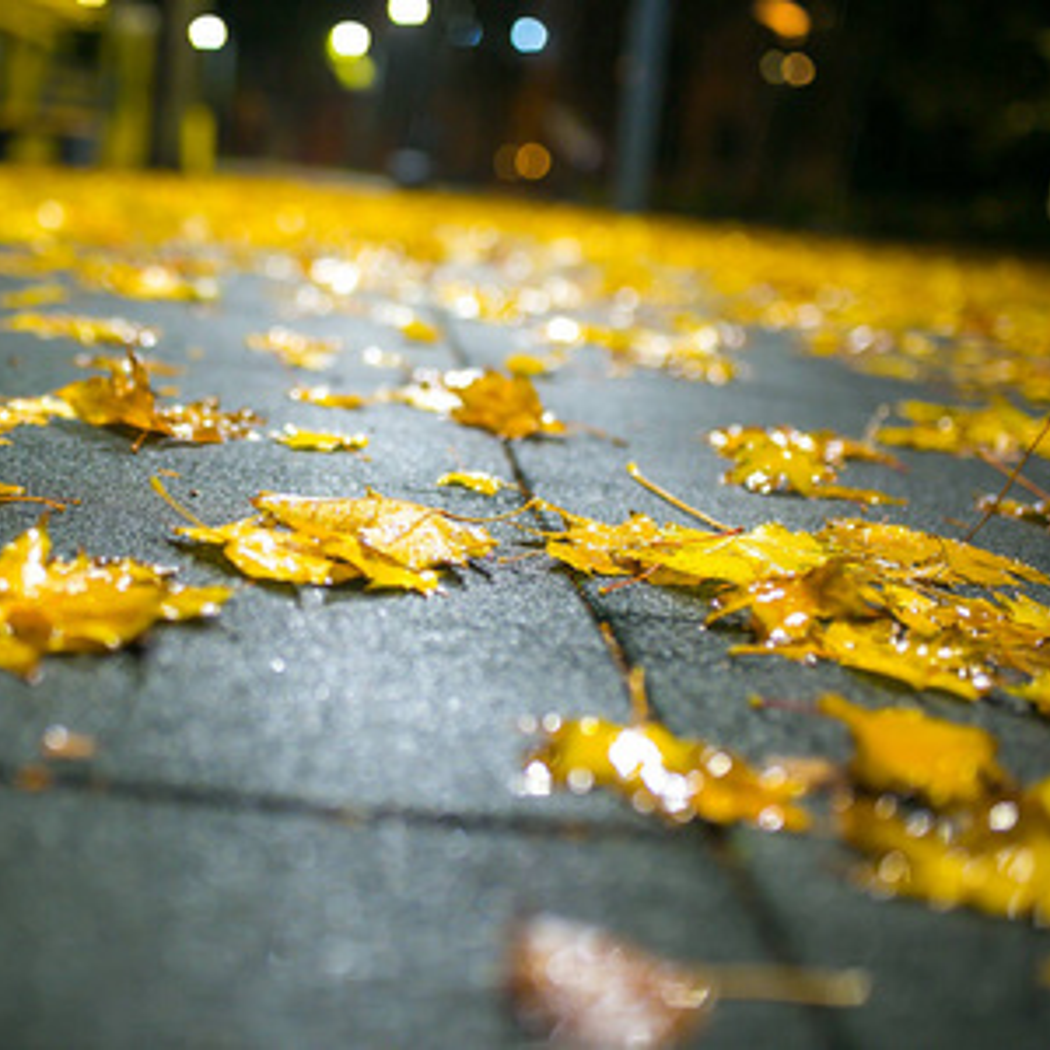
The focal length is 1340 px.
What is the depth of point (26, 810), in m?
0.34
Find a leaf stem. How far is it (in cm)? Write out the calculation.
Position in the image: (792, 985)
Endpoints: (705, 974), (869, 992)
Size in pixels = √((869 − 705)² + (992 − 974)²) = 165 px
True size ≈ 3.7 cm
Distance from the camera = focal length × true size ÷ size in pixels = 1340 × 3.7 ÷ 165 = 30.0 cm
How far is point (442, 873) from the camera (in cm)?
32.7
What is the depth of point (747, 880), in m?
0.33
